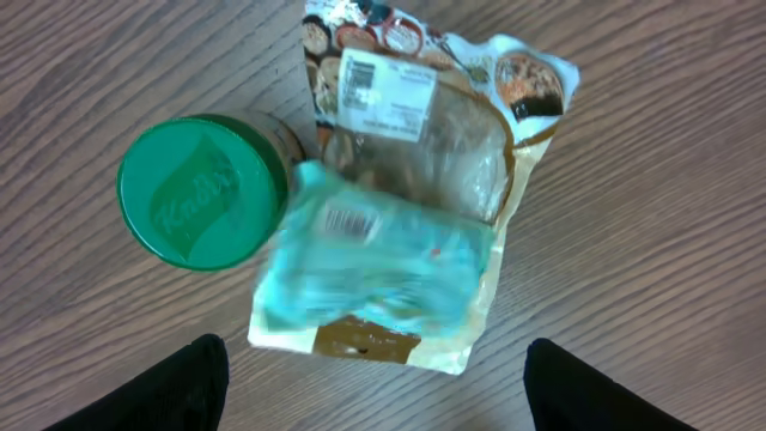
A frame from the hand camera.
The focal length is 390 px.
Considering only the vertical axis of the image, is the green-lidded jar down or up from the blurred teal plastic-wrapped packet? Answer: up
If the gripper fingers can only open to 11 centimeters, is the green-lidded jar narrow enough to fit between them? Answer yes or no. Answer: Yes
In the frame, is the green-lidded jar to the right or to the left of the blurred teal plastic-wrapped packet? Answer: left
